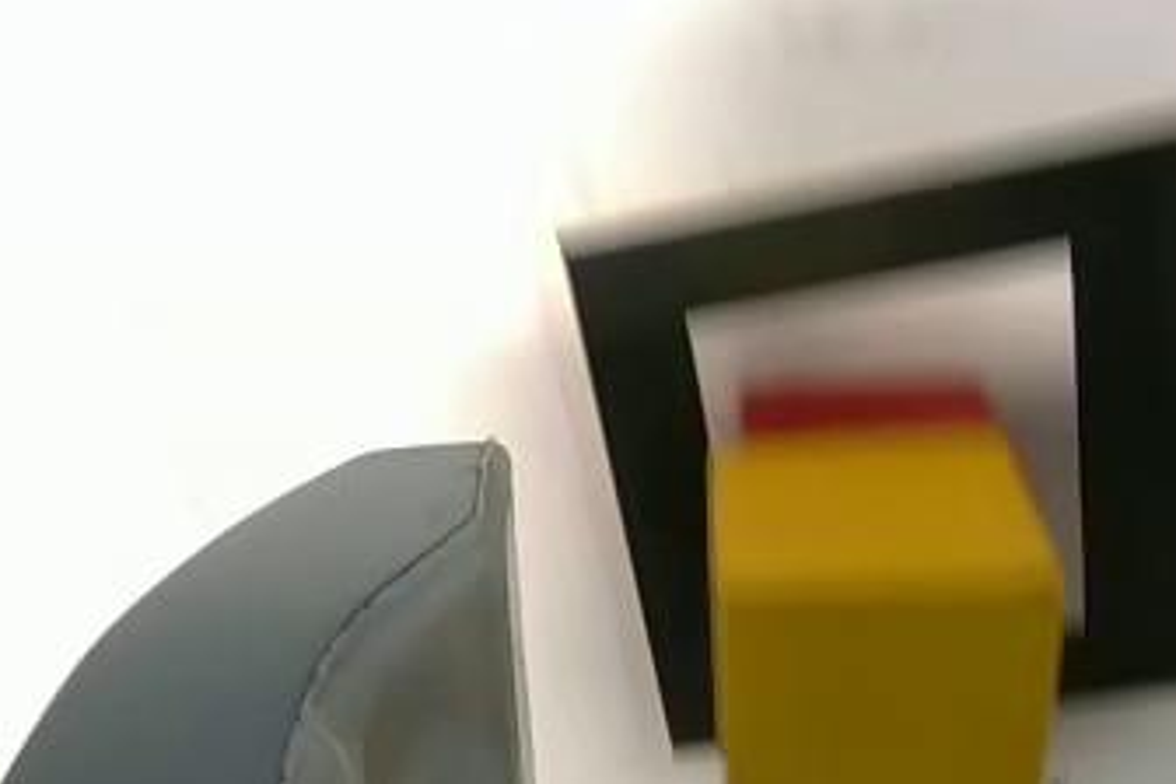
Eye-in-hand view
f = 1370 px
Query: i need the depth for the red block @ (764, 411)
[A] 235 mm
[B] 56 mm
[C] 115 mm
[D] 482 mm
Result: A
